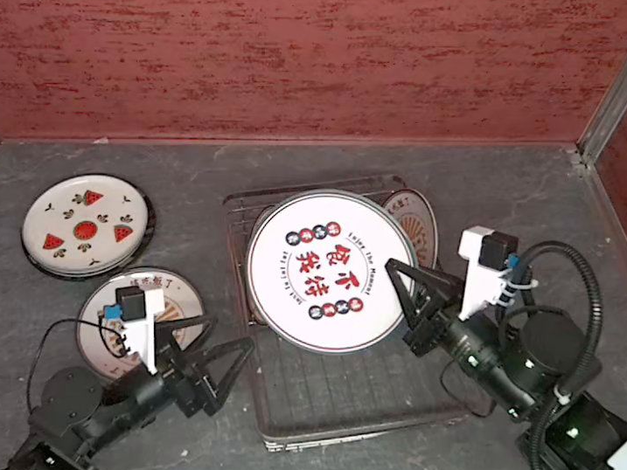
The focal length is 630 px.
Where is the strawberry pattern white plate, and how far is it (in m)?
(79, 224), 1.083 m
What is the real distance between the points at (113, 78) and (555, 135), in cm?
88.2
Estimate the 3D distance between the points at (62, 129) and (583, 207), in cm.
100.7
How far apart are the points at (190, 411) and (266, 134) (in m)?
0.710
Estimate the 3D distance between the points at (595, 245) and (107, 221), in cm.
84.8
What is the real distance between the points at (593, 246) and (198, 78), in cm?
75.9
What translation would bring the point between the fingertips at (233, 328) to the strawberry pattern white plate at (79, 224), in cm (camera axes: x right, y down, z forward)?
-27.9, -11.2, 34.3
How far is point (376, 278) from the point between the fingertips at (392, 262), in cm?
2.6
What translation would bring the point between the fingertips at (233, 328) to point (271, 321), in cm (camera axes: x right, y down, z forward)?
4.5, -0.5, 2.3
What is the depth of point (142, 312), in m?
0.674
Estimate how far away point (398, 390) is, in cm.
92.4
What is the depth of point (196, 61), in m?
1.127
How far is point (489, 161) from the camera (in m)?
1.237
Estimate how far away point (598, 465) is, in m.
0.552
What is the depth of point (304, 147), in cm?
125.6
